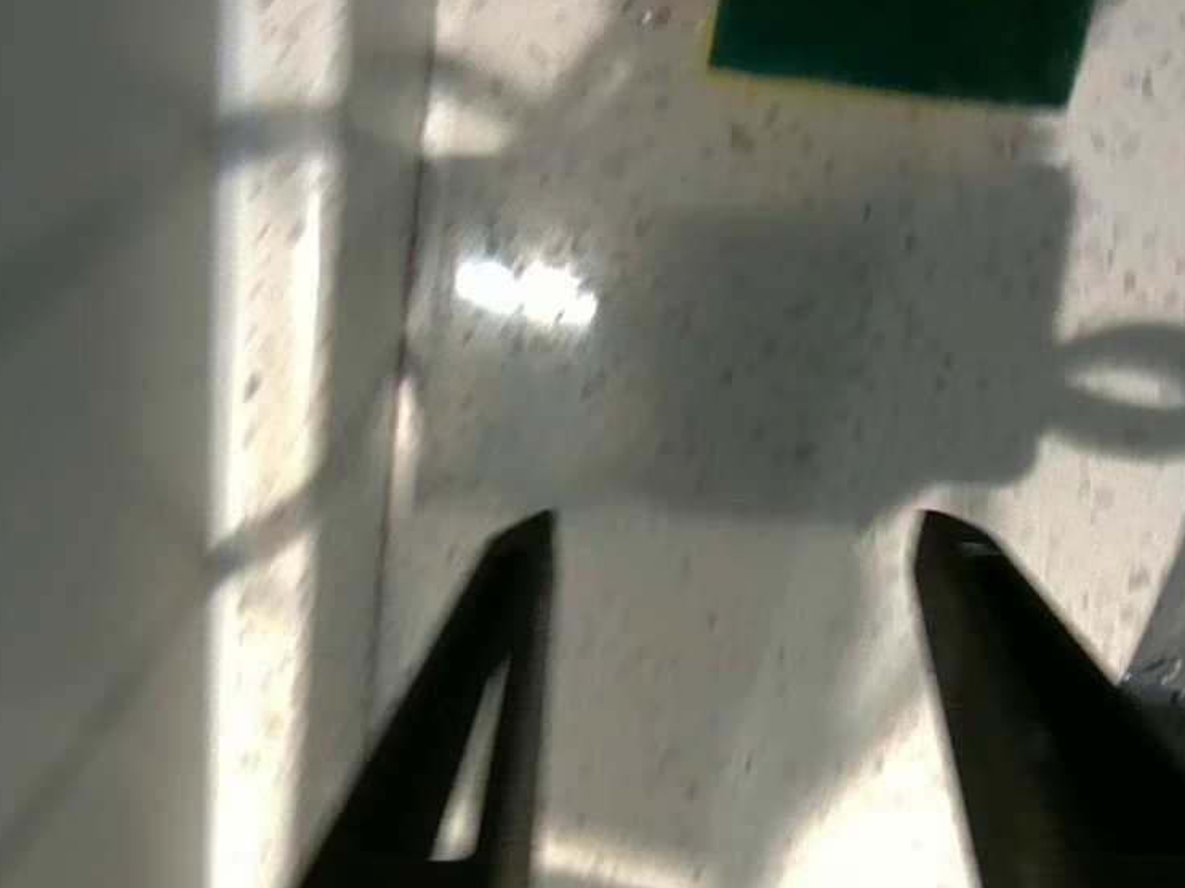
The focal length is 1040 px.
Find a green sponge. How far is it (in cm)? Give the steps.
Pixel: (985, 47)
Edges: (711, 50), (1081, 50)
Size in pixels = 1081 − 711 = 370 px
Real size ≈ 5.2 cm
Depth = focal length × real size / size in pixels = 1040 × 5.2 / 370 = 14.6 cm
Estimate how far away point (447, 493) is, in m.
0.199
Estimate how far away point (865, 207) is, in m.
0.174
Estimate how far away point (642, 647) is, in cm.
21.3
